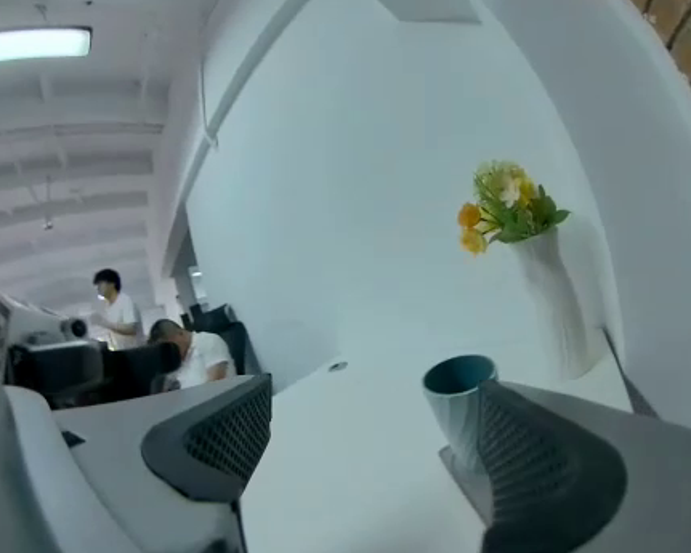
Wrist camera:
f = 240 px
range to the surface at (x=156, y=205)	292.5 centimetres.
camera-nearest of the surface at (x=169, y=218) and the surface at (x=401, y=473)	The surface at (x=401, y=473).
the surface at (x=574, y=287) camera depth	28.1 centimetres.
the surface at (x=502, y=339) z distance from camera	40.4 centimetres.
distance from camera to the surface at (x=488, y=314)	42.9 centimetres.
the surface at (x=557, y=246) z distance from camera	26.5 centimetres.
